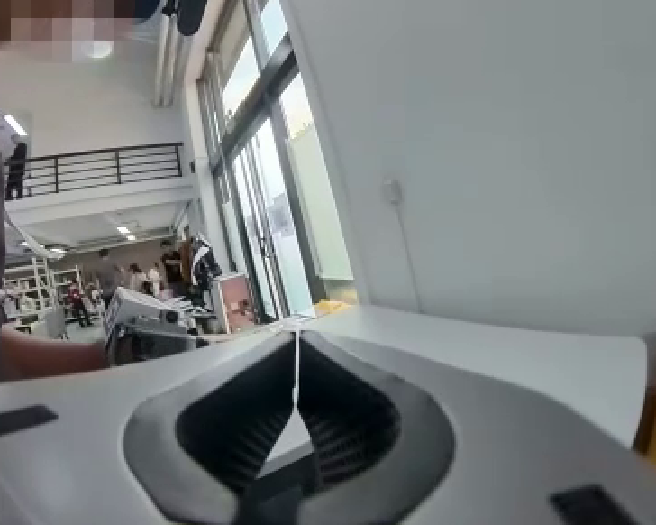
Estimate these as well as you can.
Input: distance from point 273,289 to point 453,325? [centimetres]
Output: around 253.3 cm
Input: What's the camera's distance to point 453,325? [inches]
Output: around 37.5 in
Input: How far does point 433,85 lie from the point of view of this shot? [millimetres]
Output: around 841 mm
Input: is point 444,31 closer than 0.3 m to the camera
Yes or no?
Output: no
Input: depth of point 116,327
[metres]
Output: around 0.278 m
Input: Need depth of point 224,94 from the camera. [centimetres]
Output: around 340.0 cm
